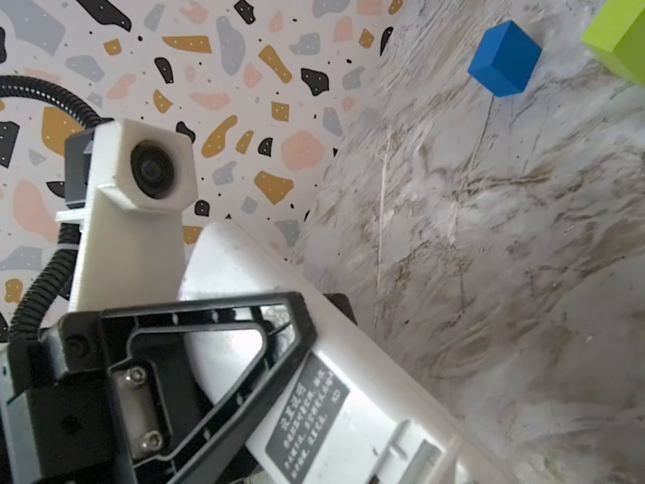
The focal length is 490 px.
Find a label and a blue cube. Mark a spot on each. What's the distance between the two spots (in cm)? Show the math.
Label: pixel (312, 407), depth ≈ 14.1 cm
Blue cube: pixel (505, 58), depth ≈ 31.3 cm
Difference across the image ≈ 20.0 cm
Depth difference = 31.3 − 14.1 = 17.2 cm
Straight-line distance = √(difference across the image² + depth difference²) = √(20.0² + 17.2²) = 26.4 cm
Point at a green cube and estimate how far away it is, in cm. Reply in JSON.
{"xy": [640, 30], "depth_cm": 21.6}
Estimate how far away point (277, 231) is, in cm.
73.2
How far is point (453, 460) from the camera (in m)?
0.117
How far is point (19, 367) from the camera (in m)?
0.157
